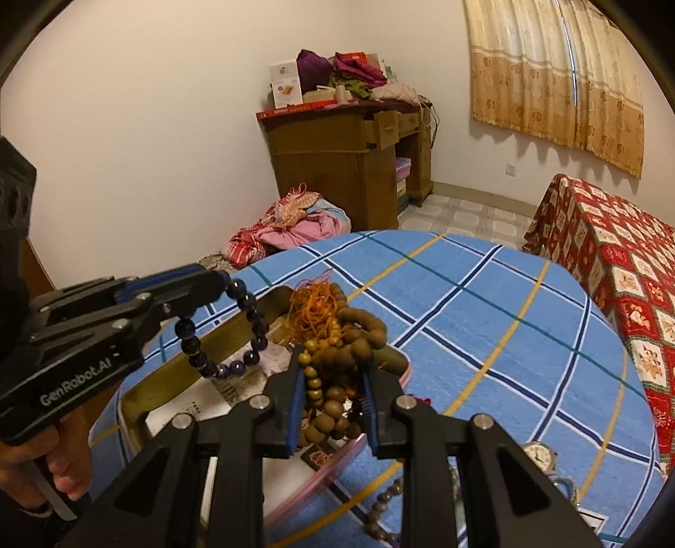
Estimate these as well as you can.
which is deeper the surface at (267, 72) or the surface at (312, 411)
surface at (267, 72)
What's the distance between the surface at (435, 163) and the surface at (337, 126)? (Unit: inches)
50.7
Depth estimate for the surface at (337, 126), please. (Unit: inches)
37.7
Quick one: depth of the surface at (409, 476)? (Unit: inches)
2.0
